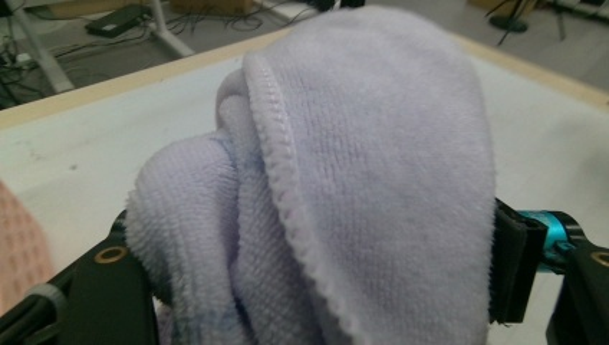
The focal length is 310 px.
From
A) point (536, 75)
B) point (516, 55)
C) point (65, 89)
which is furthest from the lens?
point (516, 55)

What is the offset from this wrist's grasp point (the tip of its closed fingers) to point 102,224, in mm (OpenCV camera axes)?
(-160, 32, 116)

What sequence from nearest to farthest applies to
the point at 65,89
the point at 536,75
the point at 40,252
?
the point at 40,252
the point at 536,75
the point at 65,89

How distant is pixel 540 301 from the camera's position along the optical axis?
0.210 meters

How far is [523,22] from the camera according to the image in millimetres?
2327

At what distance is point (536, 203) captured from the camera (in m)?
0.269

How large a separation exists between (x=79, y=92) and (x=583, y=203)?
52.7 cm

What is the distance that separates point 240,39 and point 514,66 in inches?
68.76

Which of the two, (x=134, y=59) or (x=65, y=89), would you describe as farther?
(x=134, y=59)

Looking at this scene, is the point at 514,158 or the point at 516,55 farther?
the point at 516,55

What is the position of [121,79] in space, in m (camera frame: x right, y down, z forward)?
(-0.233, -0.118, 0.394)

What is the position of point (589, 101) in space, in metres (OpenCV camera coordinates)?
(0.392, -0.098, 0.426)

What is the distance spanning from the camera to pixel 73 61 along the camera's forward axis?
1645 millimetres

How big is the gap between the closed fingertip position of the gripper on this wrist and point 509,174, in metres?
0.255

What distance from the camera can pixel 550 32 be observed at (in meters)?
2.292

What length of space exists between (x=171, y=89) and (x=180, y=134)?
0.085m

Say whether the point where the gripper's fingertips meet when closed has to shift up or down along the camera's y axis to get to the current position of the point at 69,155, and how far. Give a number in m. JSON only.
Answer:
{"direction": "up", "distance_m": 0.022}

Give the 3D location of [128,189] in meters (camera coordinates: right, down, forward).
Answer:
(-0.145, 0.014, 0.255)

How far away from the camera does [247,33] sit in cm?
199.4

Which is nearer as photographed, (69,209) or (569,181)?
(69,209)

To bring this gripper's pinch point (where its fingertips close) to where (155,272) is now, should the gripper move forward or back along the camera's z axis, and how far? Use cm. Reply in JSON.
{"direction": "back", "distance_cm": 5.0}

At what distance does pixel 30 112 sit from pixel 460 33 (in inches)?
97.42

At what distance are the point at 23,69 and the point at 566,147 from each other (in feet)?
6.944

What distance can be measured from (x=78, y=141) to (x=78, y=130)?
19 millimetres

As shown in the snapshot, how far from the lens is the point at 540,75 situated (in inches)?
18.32

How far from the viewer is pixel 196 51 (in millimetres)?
1789

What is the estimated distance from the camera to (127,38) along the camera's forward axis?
1.860 meters
